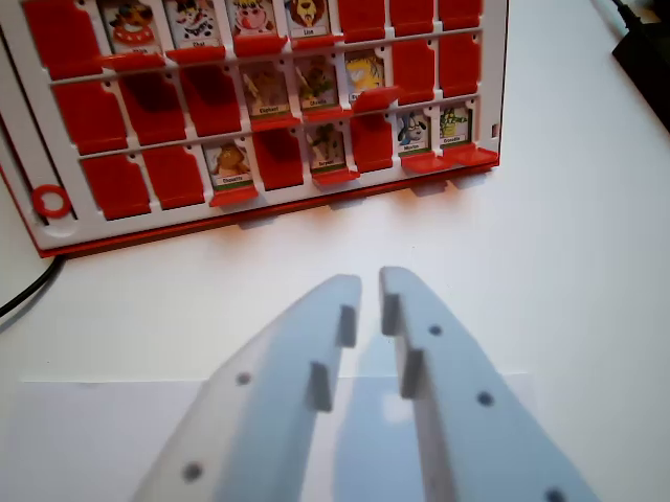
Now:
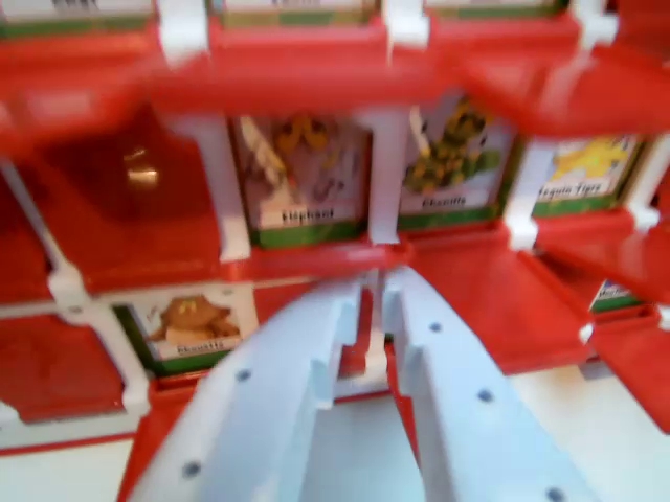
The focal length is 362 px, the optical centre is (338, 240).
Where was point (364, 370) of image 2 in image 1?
[303, 185]
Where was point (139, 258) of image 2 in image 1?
[214, 121]
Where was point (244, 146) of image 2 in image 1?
[244, 83]
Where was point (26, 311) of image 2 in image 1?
[175, 145]
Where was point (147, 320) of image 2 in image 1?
[211, 161]
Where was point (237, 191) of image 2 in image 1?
[244, 95]
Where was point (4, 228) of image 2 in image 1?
[174, 109]
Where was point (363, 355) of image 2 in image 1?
[301, 176]
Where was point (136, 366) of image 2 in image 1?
[209, 180]
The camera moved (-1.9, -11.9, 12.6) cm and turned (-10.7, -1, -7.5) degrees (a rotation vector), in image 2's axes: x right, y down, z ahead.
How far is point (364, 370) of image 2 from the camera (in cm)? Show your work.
Same point in image 1: (303, 185)
Lens distortion: small
Without the rotation = (303, 185) rotated by (10.7, 1, 7.5) degrees = (320, 109)
Shift in y = 109 - 370 = -261 px
Pixels from centre = 109 - 240 = -131 px
Depth = (focal length * move down - pixels from centre * move ahead) / shift = (362 * (-11.9) - (-131) * 12.6) / (-261) = (-4307.8 - (-1650.6)) / (-261) = -2657.2 / (-261) = 10.2 cm
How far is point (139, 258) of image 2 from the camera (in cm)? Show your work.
Same point in image 1: (214, 121)
Lens distortion: small
Without the rotation = (214, 121) rotated by (10.7, 1, 7.5) degrees = (233, 25)
Shift in y = 25 - 258 = -233 px
Pixels from centre = 25 - 240 = -215 px
Depth = (focal length * move down - pixels from centre * move ahead) / shift = (362 * (-11.9) - (-215) * 12.6) / (-233) = (-4307.8 - (-2709)) / (-233) = -1598.8 / (-233) = 6.9 cm
